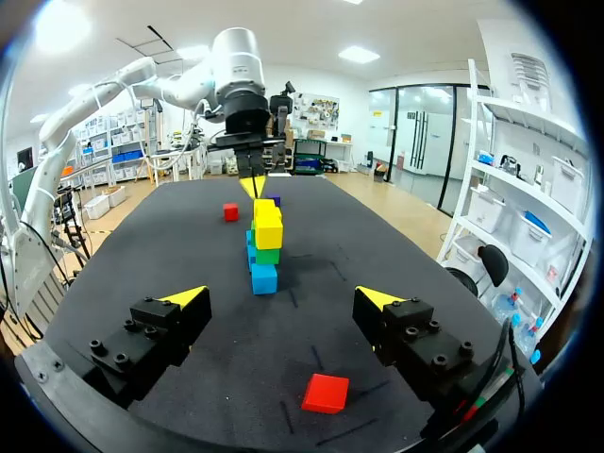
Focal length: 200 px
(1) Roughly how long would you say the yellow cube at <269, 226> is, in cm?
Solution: About 4.3cm
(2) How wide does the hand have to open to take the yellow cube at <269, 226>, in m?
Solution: About 0.030m
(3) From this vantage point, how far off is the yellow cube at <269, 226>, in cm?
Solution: About 22.6cm
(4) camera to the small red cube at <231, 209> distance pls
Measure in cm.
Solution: About 42.1cm
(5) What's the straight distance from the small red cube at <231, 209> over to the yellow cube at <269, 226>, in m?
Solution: About 0.222m
